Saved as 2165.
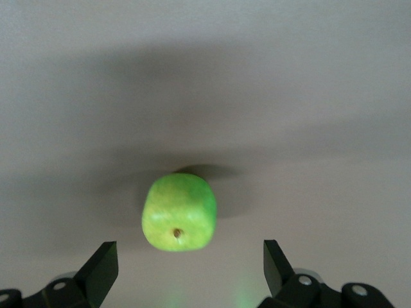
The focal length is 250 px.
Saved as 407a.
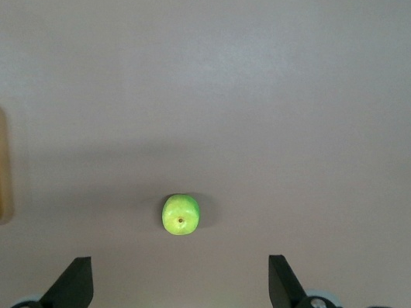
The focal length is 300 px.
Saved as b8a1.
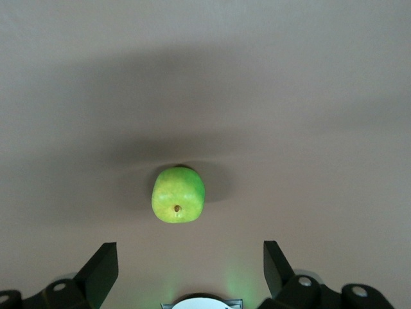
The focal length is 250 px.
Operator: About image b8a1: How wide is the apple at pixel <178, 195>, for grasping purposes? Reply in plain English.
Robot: Edge to edge, the apple at pixel <178, 195> spans 3.0 in.
